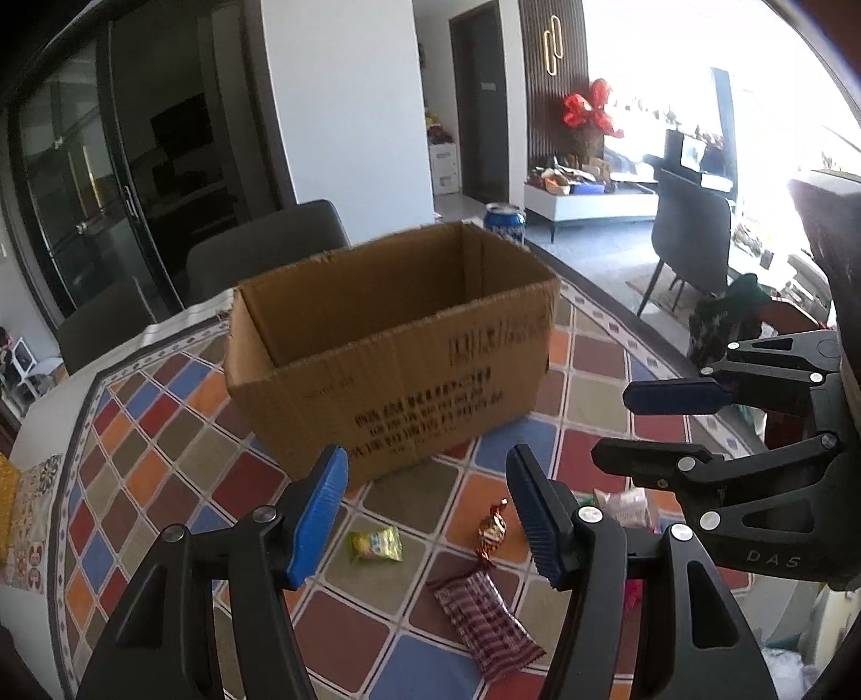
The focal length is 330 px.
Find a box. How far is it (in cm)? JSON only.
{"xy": [388, 345], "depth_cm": 18.3}
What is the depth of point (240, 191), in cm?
122.2
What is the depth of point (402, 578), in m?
0.216
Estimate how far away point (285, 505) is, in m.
0.080
